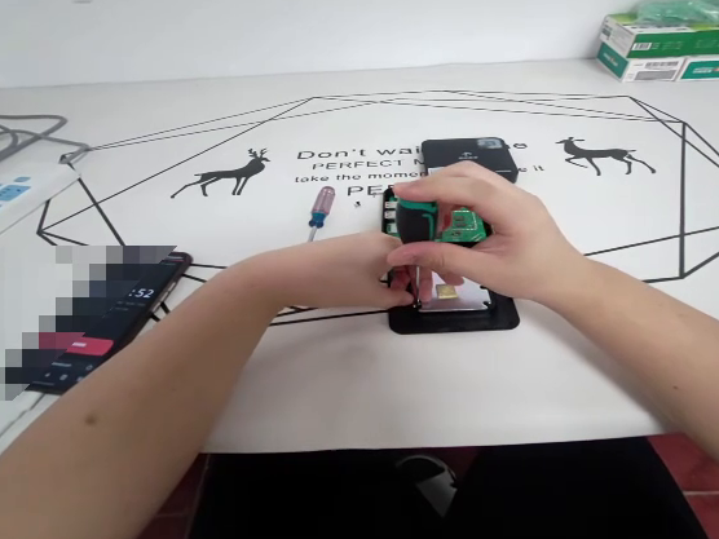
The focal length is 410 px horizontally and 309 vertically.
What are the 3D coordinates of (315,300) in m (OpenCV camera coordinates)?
(-0.028, 0.025, 0.289)

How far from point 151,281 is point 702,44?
889 millimetres

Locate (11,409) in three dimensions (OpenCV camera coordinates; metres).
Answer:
(-0.251, 0.130, 0.352)

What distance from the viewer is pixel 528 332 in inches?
12.88

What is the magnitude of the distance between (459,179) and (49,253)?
50.4 cm

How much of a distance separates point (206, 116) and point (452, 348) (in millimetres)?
607

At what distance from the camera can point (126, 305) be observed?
388mm

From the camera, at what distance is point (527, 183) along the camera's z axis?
17.76 inches

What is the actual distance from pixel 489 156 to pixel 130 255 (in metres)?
0.410

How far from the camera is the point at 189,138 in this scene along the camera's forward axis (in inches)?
23.60

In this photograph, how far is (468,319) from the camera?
1.132ft

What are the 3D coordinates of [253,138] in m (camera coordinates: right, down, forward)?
(-0.154, -0.255, 0.579)

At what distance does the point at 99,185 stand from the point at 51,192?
0.052m

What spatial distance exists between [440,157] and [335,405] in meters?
0.360

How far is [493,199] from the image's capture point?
7.70 inches

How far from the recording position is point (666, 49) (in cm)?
53.9

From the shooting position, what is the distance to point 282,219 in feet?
1.479

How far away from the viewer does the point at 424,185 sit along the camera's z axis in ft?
0.661
